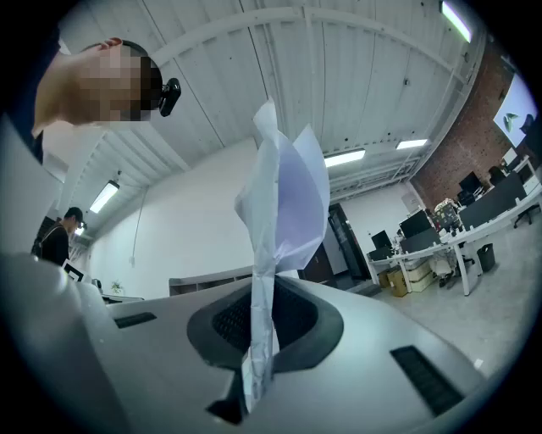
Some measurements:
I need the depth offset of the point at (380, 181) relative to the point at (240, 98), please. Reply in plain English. About 7 ft further away.
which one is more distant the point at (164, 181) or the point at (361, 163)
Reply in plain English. The point at (361, 163).
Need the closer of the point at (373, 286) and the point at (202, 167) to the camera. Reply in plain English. The point at (202, 167), I think.
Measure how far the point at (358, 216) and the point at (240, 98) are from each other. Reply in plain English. That's roughly 13 ft.
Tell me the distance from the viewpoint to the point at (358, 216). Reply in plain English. About 11 ft from the camera.
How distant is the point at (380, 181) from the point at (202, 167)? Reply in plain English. ~15 ft
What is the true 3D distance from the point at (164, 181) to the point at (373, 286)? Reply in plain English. roughly 16 ft
